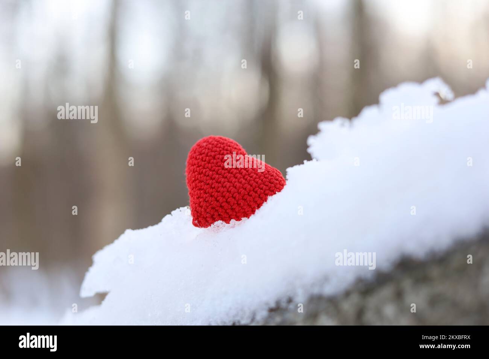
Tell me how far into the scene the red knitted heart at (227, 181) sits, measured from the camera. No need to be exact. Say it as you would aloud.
twenty-seven centimetres

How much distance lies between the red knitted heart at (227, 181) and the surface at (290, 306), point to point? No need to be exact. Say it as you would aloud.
nine centimetres

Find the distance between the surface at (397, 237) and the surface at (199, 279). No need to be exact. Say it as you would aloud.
ten centimetres

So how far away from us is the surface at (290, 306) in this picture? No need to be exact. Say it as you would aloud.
twenty-two centimetres

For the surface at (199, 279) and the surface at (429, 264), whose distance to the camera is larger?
the surface at (199, 279)

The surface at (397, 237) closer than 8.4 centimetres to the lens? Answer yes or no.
no

